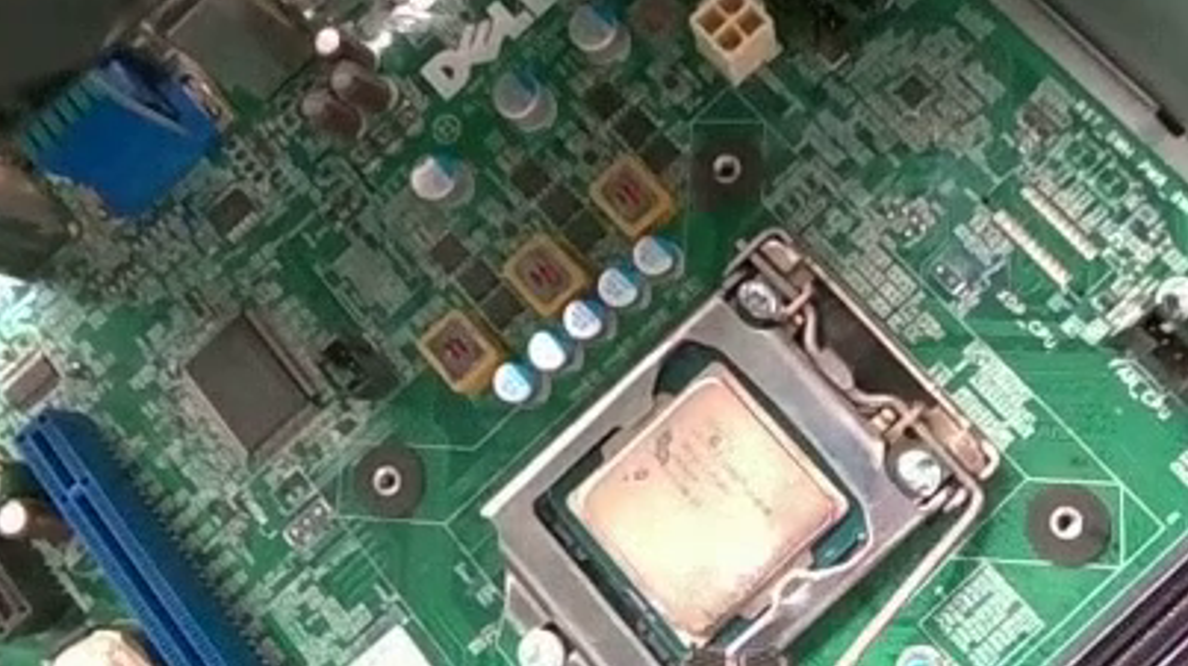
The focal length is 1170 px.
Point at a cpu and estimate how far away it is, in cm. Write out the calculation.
Position in the image: (706, 502)
Edges: (626, 573), (783, 431)
Apparent size = sqrt((783 - 626)^2 + (573 - 431)^2) = 212 px
Real size ≈ 3.2 cm
Depth = focal length * real size / apparent size = 1170 * 3.2 / 212 = 17.7 cm
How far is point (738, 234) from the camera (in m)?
0.188
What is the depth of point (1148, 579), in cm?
16.6
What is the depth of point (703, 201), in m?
0.189
